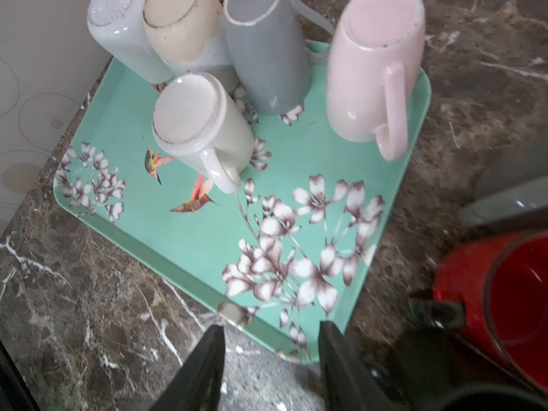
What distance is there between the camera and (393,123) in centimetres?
18.4

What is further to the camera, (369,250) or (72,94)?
(72,94)

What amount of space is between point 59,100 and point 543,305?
0.692m

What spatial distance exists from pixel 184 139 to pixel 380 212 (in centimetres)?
19.5

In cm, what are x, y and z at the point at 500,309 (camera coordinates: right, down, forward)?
(18.7, 8.0, 19.2)

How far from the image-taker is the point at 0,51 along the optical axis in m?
0.332

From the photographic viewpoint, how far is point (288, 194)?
259 millimetres

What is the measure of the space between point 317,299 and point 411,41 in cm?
21.2

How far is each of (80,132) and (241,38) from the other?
1.039 ft

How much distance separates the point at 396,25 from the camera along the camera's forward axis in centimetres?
15.4

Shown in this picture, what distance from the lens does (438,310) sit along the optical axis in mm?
145

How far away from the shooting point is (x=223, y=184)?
22.3 cm

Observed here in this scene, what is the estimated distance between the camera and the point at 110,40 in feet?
0.885

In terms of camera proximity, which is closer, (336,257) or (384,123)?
(384,123)

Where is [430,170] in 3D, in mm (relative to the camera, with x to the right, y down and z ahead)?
(156, -33, 231)

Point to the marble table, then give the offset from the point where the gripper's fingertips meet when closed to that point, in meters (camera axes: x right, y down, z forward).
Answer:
(86, 302), offset (-0.254, 0.074, 0.216)

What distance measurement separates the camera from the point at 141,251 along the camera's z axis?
28.8cm

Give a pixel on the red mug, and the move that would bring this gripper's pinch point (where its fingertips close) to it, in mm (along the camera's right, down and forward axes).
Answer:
[545, 306], offset (217, 25, 90)

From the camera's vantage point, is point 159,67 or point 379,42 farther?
point 159,67
